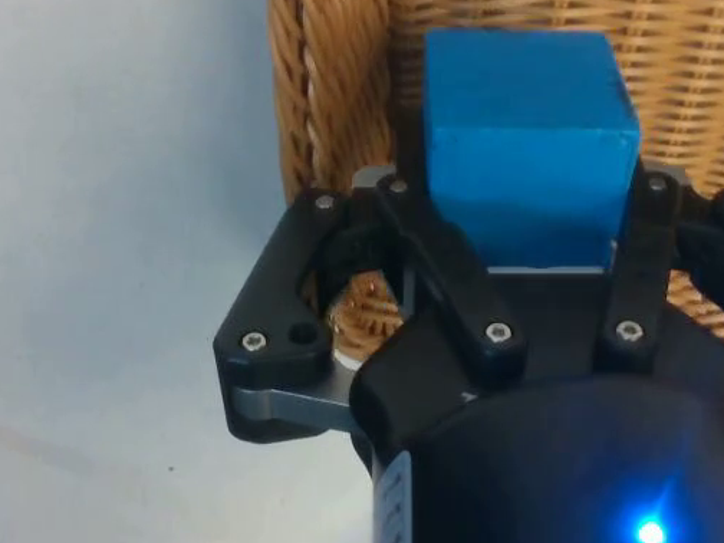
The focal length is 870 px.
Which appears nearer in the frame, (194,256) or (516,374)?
(516,374)

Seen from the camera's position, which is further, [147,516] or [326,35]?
[147,516]

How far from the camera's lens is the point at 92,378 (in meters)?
0.435

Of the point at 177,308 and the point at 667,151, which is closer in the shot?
the point at 667,151

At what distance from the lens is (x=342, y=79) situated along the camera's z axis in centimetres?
25.4

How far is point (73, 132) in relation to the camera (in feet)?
1.086

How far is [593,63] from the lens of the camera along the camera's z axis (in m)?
0.195

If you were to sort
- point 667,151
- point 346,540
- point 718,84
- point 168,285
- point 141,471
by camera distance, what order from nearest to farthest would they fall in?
point 718,84, point 667,151, point 168,285, point 141,471, point 346,540

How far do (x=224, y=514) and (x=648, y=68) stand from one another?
1.180 ft

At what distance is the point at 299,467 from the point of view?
483 millimetres

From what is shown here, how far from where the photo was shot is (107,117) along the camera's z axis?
1.068 ft

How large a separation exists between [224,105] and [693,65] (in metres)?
0.162

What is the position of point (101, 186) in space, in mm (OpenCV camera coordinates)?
(-103, -34, 349)

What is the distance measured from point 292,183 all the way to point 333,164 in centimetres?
1.4

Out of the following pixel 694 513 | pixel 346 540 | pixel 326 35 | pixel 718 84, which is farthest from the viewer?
pixel 346 540

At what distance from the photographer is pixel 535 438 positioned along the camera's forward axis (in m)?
0.112

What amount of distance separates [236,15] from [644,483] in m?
0.232

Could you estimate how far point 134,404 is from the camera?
0.449m

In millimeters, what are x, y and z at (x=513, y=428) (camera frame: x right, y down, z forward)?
(20, 21, 115)

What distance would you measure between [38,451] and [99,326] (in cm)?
11.6

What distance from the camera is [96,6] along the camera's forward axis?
294mm

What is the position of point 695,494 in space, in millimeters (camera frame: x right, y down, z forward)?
(40, 27, 105)

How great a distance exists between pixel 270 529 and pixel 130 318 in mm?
190
